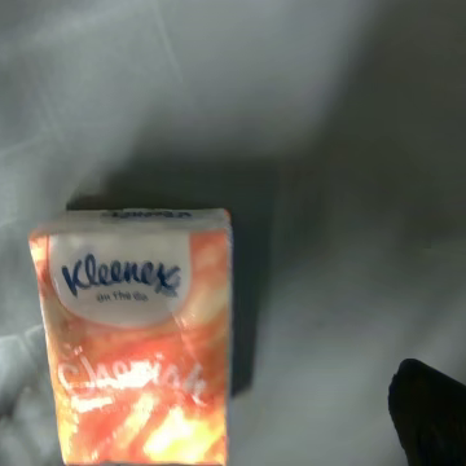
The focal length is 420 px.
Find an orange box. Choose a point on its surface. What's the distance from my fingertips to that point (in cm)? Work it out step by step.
Where the fingertips would meet: pixel (181, 382), depth ≈ 9.5 cm
Orange box: pixel (132, 264), depth ≈ 10.0 cm
Ahead = object depth - fingertip depth = 10.0 - 9.5 = 0.5 cm
Right of the fingertips ≈ -1.2 cm
Down from the fingertips ≈ -2.6 cm
Straight-line distance = √(ahead² + right² + down²) = √(0.5² + (-1.2)² + (-2.6)²) = 2.9 cm
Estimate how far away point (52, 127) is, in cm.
12.2
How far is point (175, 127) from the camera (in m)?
0.122
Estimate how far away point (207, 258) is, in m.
0.099
